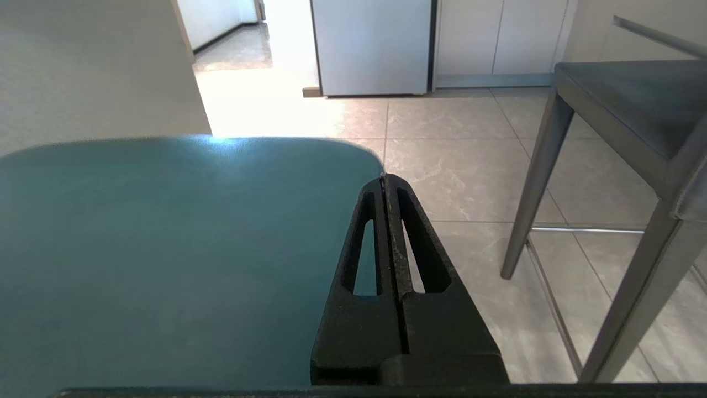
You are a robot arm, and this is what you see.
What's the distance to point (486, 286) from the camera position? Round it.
96 centimetres
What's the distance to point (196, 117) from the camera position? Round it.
100 centimetres
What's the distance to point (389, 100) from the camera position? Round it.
207 centimetres
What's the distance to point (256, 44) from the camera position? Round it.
322 centimetres
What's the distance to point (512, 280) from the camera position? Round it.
98 centimetres
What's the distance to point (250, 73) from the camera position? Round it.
263 centimetres
